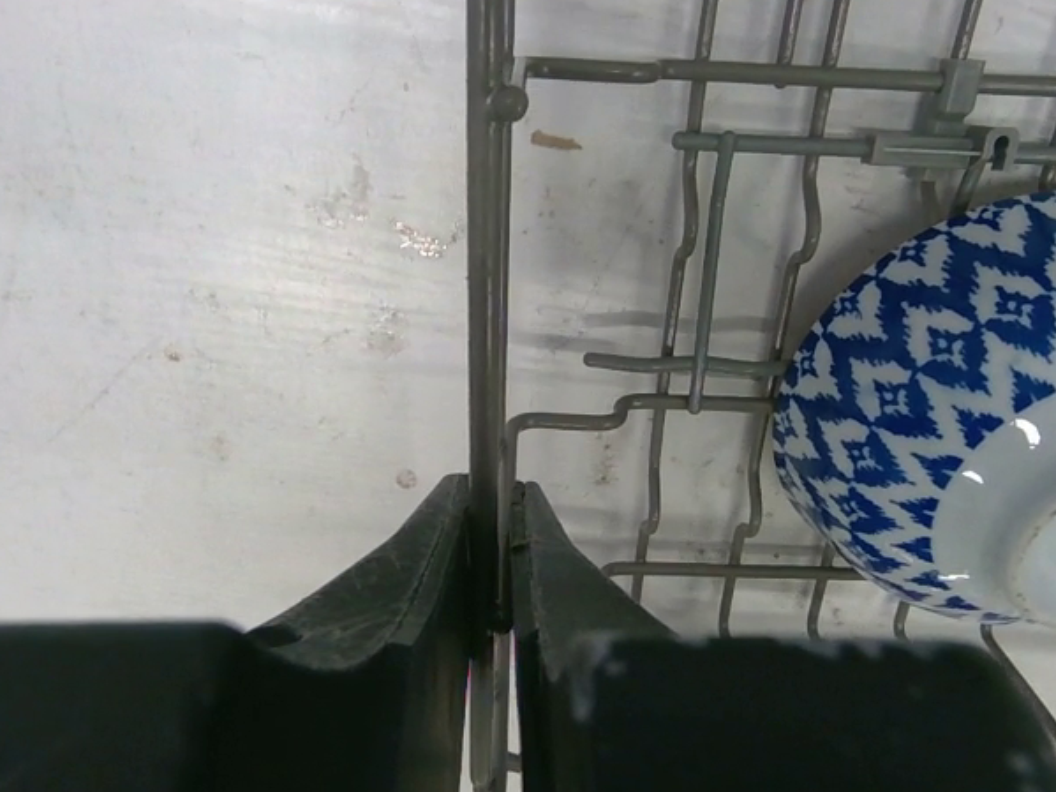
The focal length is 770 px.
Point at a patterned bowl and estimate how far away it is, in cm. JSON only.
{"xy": [1023, 433], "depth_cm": 15.2}
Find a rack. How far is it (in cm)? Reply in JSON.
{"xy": [949, 150], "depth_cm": 17.9}
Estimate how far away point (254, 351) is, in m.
0.218
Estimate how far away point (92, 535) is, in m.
0.252
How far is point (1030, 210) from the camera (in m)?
0.163
